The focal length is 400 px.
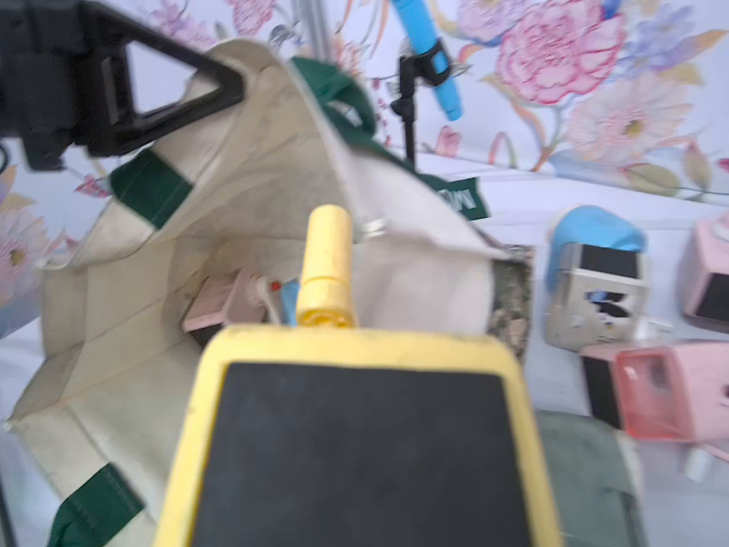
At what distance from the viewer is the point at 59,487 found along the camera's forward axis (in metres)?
0.255

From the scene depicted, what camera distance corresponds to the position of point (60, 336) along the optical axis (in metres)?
0.262

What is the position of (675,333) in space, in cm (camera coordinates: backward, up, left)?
(-37.5, -4.9, -27.6)

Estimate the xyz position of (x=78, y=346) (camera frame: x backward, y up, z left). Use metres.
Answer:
(-0.277, -0.050, 0.210)

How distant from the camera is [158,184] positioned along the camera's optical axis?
21.8 cm

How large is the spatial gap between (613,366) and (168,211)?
304mm

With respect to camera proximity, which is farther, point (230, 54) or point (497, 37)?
point (497, 37)

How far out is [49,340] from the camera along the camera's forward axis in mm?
256

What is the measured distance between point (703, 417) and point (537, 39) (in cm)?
49.6

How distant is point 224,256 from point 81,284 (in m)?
0.153

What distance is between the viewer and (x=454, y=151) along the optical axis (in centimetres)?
74.3

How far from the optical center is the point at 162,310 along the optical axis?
0.347 m

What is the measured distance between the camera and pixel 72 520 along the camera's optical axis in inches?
9.80

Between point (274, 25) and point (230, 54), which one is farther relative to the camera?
point (274, 25)

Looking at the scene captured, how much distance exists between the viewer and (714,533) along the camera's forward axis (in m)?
0.260

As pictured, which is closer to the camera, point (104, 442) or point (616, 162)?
point (104, 442)

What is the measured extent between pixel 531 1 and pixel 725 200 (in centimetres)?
34.2
